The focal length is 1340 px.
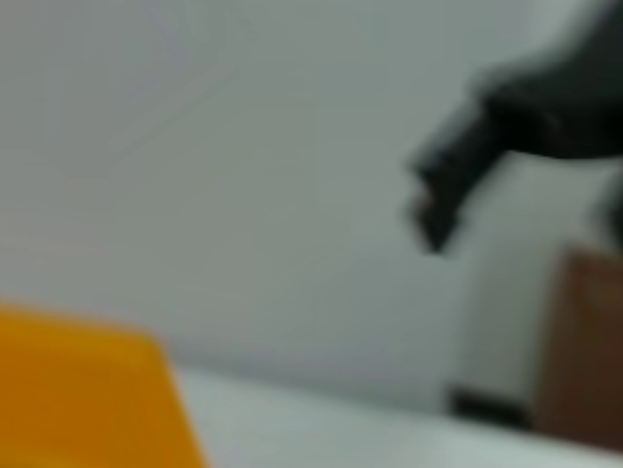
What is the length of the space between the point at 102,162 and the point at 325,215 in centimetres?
15.2

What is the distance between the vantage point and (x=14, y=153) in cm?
88.7

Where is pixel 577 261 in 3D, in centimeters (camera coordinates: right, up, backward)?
(55.3, -5.6, -285.6)

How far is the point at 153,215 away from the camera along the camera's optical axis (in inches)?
34.93

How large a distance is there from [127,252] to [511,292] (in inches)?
82.03

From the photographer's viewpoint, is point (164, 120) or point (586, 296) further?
point (586, 296)

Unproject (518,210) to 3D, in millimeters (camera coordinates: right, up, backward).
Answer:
(431, 49, -2845)

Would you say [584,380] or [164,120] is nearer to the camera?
[164,120]

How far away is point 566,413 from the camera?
265.4 cm

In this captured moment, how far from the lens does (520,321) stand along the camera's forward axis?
2.920 metres

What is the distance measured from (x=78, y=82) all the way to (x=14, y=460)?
1.612 ft

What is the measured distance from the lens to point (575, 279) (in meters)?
2.766

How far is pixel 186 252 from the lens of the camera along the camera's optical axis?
89.0 centimetres

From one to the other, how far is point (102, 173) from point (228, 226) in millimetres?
91

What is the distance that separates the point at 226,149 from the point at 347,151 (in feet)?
0.260

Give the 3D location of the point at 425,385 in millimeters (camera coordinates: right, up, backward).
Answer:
(74, -99, -893)

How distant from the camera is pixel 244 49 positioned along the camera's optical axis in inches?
33.81

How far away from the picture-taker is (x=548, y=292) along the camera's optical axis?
288.5 cm

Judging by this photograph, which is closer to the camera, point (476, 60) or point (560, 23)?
point (476, 60)

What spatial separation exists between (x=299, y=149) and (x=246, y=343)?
0.136m

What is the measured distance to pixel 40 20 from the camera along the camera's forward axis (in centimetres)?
86.7
